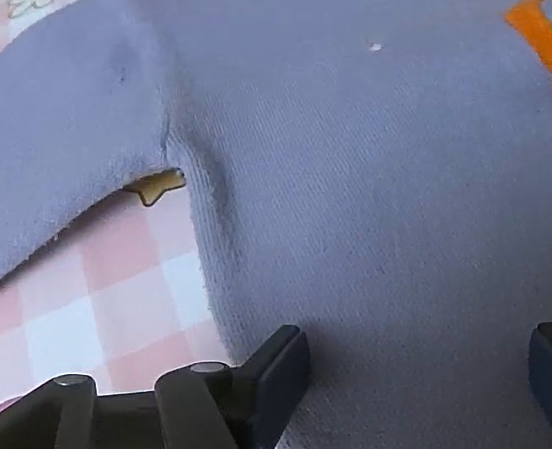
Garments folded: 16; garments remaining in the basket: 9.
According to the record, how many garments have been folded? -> A total of 16 garments have been folded.
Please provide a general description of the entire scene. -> A plain fabric garment with a sleeve lies spread over a pink and white checked surface that bears a small star-shaped print. Dark gripper parts intrude at the lower edge of the view, and a patch of orange appears at the upper right.
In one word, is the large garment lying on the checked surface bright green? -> Grey-blue.
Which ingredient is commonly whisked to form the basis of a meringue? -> Egg whites.
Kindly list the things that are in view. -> Garment, checked cloth, black gripper parts, orange patch.
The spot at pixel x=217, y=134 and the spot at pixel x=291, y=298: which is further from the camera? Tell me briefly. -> Probably the spot at pixel x=217, y=134.
